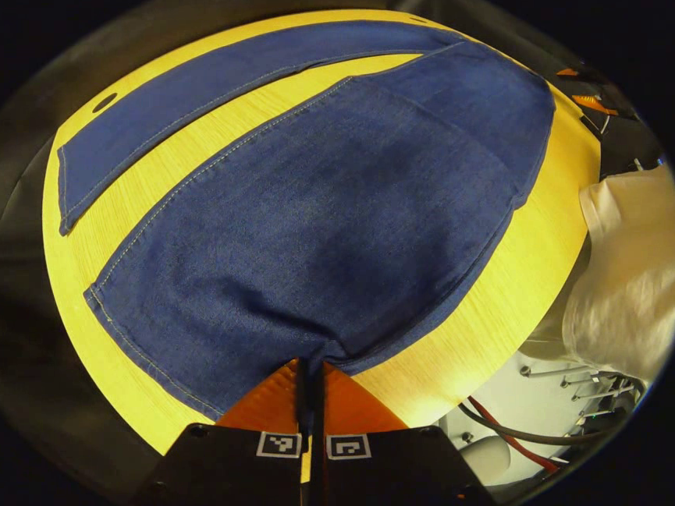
the yellow wooden table at pixel [488, 326] depth estimate (centimeters) = 15
which farther the spot at [188, 104] vs the spot at [511, 324] = spot at [188, 104]
front-most of the spot at [493, 150], the spot at [332, 269] = spot at [332, 269]
